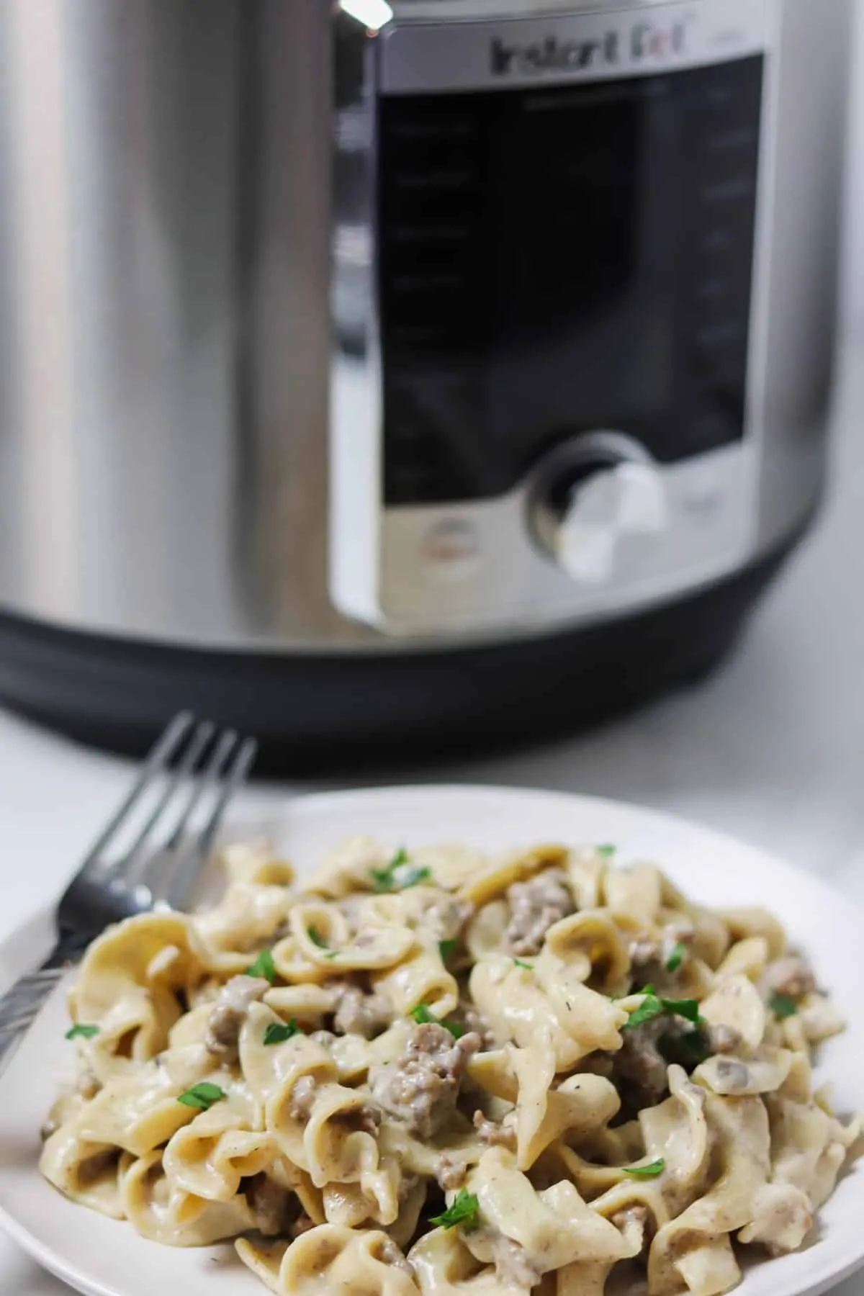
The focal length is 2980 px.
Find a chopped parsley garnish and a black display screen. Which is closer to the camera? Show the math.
Chopped parsley garnish: pixel (662, 1006), depth ≈ 63.3 cm
Black display screen: pixel (565, 271), depth ≈ 73.4 cm
Compare the depths: 63.3 < 73.4
Answer: chopped parsley garnish
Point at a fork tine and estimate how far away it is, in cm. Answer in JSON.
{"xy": [214, 816], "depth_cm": 73.2}
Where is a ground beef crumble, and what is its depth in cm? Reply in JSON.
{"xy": [424, 1077], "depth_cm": 61.0}
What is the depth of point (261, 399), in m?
0.727
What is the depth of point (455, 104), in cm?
70.5
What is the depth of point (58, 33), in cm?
70.2
